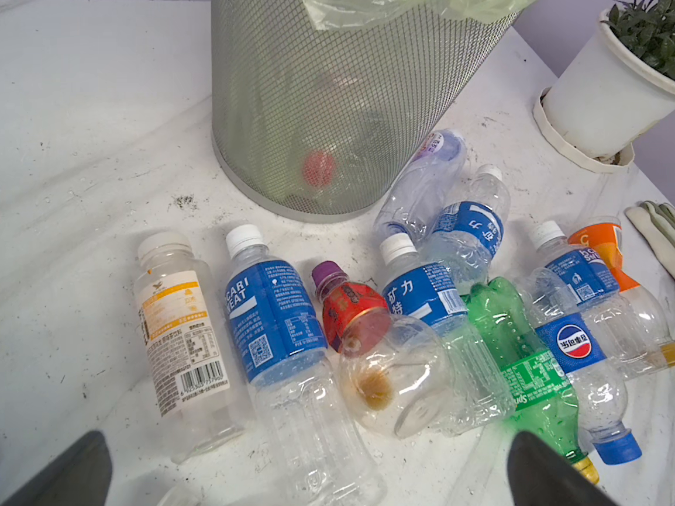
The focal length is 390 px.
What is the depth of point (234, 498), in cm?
27.2
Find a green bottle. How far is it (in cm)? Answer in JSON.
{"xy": [543, 391], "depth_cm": 30.9}
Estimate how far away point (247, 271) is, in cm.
29.8
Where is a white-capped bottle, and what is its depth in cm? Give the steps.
Pixel: (203, 403)
Opposite edges: (168, 231), (212, 448)
Size in pixels = sqrt((212 - 168)^2 + (448 - 231)^2) = 221 px
Physical size ≈ 15.1 cm
Distance from the camera = focal length * physical size / size in pixels = 390 * 15.1 / 221 = 26.6 cm
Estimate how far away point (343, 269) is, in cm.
39.0
